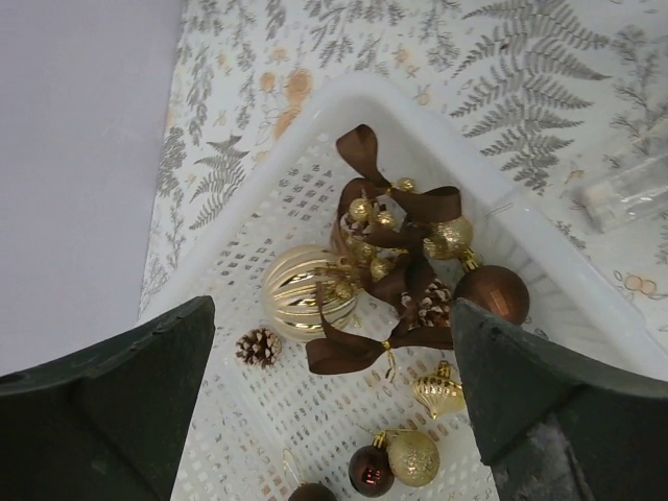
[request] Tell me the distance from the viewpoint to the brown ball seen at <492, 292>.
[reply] 255 millimeters.
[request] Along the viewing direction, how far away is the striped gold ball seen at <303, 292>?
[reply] 288 millimeters.
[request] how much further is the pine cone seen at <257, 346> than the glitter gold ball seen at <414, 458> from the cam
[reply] 69 millimeters.
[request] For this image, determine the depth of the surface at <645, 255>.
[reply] 254 millimeters.
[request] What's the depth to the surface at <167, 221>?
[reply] 475 millimeters.
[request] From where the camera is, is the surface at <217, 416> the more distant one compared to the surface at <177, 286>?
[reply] Yes.
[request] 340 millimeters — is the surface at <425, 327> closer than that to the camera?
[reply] Yes.
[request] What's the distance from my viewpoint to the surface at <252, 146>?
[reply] 408 millimeters.
